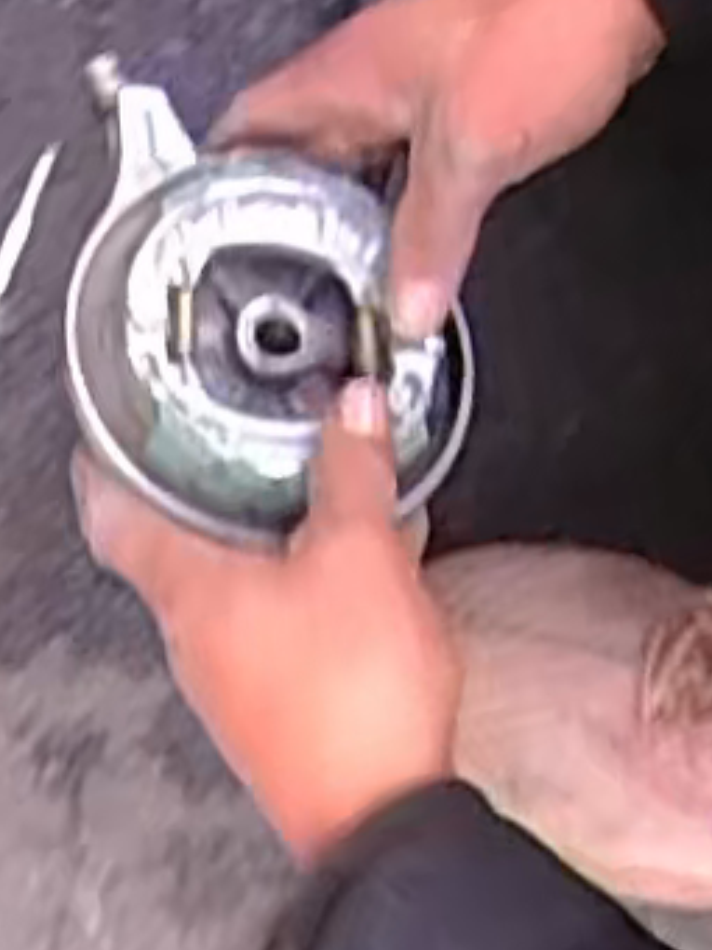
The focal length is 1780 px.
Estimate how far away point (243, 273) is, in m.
0.53
